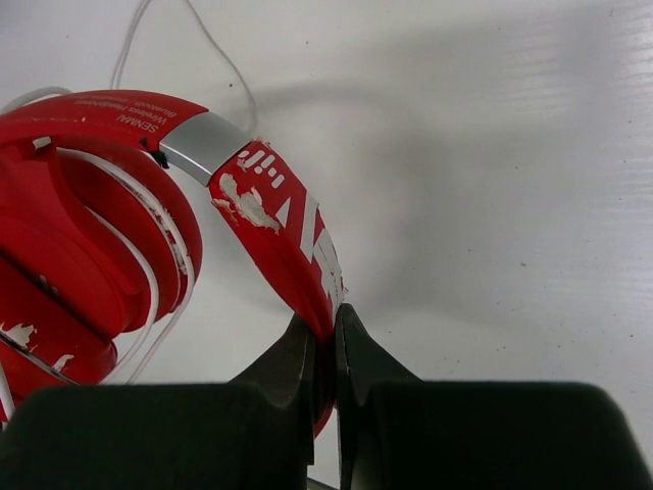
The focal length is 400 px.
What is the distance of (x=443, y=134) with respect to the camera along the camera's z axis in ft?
0.675

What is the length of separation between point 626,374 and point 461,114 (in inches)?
6.20

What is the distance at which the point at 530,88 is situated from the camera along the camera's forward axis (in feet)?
0.588

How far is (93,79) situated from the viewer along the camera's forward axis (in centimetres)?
32.8

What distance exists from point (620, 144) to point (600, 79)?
0.095ft

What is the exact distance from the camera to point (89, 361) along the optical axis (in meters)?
0.159

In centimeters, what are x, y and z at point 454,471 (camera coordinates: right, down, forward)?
(0.9, 1.6, 2.9)

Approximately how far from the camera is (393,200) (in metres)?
0.234

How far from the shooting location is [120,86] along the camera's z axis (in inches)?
12.39

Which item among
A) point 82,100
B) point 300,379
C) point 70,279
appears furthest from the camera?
point 70,279

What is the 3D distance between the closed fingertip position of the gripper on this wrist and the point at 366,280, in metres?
0.119

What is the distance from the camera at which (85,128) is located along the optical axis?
95 millimetres

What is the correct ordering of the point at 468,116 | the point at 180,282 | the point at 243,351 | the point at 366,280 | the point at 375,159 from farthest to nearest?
the point at 243,351, the point at 366,280, the point at 375,159, the point at 468,116, the point at 180,282

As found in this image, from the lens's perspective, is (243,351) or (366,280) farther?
(243,351)

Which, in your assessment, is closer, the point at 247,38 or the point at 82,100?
the point at 82,100

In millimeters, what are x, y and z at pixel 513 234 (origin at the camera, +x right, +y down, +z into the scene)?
(93, -8, 207)

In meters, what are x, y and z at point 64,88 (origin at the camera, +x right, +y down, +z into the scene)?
(-0.240, -0.144, 0.353)

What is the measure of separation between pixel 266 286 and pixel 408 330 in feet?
0.386

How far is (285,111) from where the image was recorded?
248mm

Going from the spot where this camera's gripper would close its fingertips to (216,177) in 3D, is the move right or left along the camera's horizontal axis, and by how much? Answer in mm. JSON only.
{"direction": "left", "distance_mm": 24}

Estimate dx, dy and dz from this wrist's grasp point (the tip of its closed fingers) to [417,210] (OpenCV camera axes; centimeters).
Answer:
(5.1, -4.4, 8.0)

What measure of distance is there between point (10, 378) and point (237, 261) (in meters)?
0.181

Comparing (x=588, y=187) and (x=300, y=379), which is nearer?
(x=300, y=379)

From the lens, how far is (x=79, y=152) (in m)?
0.129

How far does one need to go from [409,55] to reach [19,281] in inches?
7.71

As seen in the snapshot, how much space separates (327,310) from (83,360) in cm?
11.2

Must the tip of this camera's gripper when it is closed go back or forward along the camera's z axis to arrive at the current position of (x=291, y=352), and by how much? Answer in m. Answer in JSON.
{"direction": "back", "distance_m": 0.056}
